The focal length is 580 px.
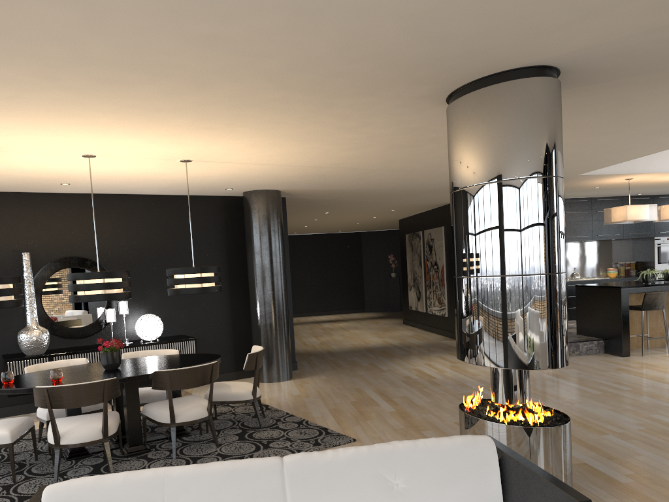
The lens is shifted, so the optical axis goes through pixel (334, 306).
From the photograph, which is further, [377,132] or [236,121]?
[377,132]

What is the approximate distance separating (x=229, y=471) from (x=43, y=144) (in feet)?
11.9

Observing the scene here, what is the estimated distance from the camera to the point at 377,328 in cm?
1452

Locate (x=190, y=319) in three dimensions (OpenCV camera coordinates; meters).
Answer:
(-2.06, 0.20, 8.25)

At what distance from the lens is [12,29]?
257 centimetres

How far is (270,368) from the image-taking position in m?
8.24

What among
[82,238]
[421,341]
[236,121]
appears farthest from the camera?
[421,341]

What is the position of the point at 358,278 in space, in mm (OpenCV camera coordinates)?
(829, -953, 19521)

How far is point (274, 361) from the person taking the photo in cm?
824

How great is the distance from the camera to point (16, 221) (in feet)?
23.2

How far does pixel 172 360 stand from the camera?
5.72 m

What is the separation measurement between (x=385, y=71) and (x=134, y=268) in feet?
17.8

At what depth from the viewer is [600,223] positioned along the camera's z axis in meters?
11.9

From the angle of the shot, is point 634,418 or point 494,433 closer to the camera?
point 494,433

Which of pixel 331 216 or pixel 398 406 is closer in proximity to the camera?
pixel 398 406

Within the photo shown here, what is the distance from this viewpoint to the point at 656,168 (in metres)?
8.64

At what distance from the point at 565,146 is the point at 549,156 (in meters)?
2.97

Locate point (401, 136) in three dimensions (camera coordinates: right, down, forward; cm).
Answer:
(60, -153, 520)

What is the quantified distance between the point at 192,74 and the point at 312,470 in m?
2.29

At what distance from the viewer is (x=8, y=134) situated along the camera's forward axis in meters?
4.35

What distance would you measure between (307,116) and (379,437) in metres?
2.90

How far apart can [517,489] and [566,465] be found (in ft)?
4.68

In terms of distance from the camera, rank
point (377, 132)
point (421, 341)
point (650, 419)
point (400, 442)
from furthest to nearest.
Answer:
point (421, 341), point (650, 419), point (377, 132), point (400, 442)
